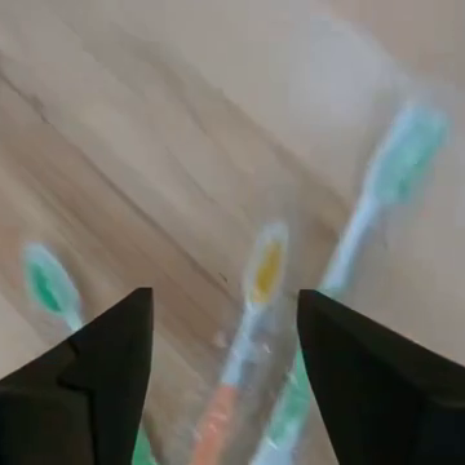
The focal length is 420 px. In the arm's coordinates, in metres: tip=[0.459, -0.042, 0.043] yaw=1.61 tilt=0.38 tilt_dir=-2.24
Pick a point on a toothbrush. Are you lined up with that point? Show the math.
Toothbrush: at (406, 153)
Going straight down, the gripper lands at: (251, 269)
Error right in the picture ≈ 0.049 m
Error up in the picture ≈ 0.041 m
Picture right, in the arm's axes = (cos(yaw), sin(yaw)) = (cos(1.61), sin(1.61)) = (-0.039, 0.999)
Picture up, in the arm's axes = (-sin(yaw), cos(yaw)) = (-0.999, -0.039)
Move = error right × picture right + error up × picture up = 0.049 × (-0.039, 0.999) + 0.041 × (-0.999, -0.039) = (-0.043, 0.047) m
New position = tip + move = (0.459, -0.042) + (-0.043, 0.047) = (0.416, 0.005) m
Distance to move = √((-0.043)² + 0.047²) = 0.064 m
Lined up (within 0.02 m)? 0.064 ≥ 0.02, so no
